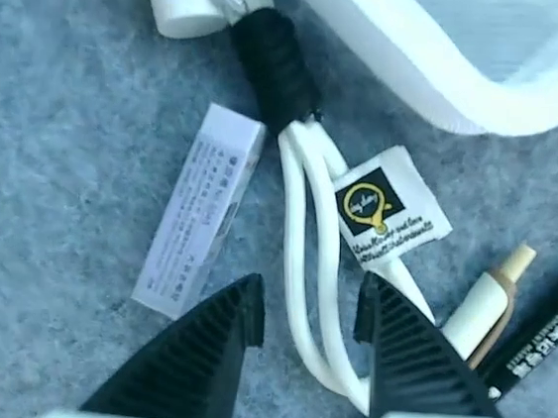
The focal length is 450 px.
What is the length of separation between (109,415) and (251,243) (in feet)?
0.23

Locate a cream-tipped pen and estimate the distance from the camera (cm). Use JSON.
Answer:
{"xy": [483, 296], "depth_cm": 12.9}

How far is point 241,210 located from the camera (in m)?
0.14

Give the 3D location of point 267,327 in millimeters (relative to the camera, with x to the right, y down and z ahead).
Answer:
(-4, 37, 142)

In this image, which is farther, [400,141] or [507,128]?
[400,141]

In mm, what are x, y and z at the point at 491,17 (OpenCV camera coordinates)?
(60, -55, 125)

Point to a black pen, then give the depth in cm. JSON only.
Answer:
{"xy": [552, 332], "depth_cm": 12.8}

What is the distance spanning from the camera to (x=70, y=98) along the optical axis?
0.14 meters

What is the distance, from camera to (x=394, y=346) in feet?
0.31

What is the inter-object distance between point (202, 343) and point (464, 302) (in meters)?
0.08

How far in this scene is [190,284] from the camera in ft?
0.41

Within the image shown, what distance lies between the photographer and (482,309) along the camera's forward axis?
0.13 meters

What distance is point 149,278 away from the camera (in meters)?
0.13

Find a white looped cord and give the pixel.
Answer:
(299, 243)

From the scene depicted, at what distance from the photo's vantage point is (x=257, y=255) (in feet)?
0.46

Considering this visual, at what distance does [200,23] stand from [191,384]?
3.61 inches

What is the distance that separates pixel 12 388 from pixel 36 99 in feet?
0.31

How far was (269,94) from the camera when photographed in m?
0.12

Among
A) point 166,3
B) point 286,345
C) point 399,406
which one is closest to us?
point 399,406

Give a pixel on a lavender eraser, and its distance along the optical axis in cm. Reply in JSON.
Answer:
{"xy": [200, 213], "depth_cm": 12.4}

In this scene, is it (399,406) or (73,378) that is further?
(73,378)

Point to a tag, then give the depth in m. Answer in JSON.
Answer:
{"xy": [389, 207], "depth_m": 0.126}
